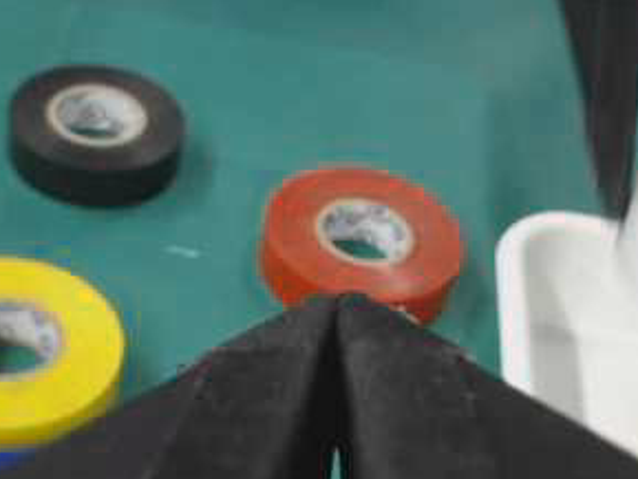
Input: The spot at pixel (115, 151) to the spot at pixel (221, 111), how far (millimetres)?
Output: 80 millimetres
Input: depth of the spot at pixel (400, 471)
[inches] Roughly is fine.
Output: 3 inches, roughly.
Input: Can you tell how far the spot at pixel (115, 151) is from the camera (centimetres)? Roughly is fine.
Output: 54 centimetres.
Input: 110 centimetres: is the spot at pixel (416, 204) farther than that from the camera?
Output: no
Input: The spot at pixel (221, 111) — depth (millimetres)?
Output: It's roughly 607 millimetres from the lens.
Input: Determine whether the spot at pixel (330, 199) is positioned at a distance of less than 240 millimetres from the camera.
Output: no
